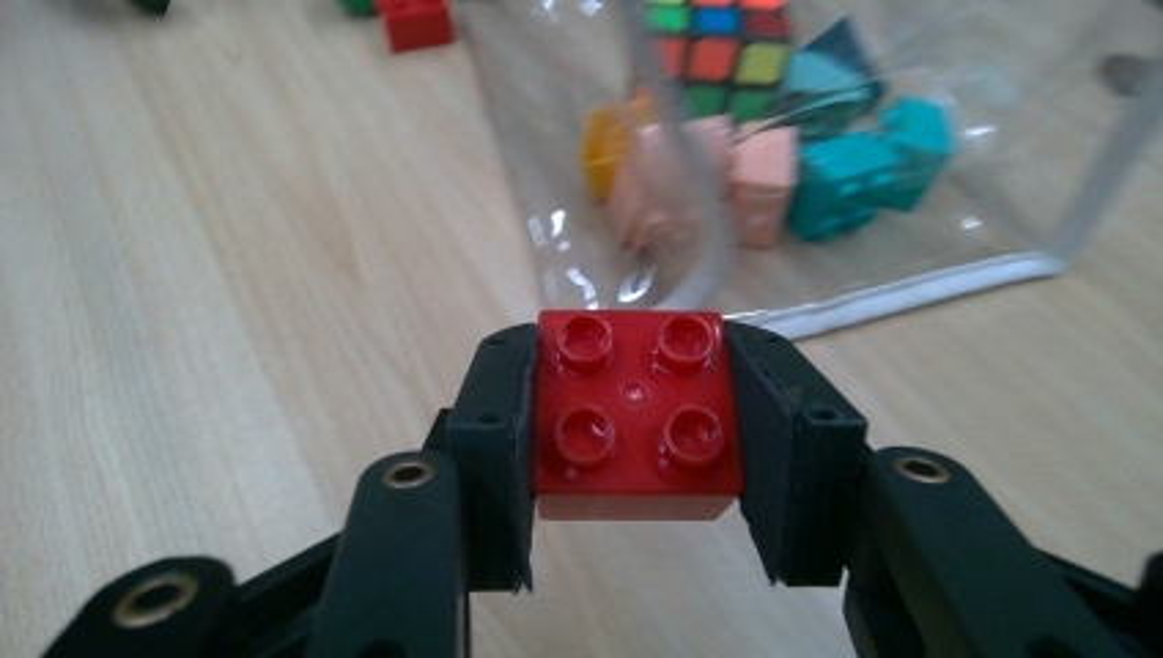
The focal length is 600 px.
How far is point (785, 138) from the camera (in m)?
0.217
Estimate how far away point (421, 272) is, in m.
0.217
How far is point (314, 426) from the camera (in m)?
0.183
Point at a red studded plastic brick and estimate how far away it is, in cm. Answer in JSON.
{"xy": [634, 440], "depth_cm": 8.8}
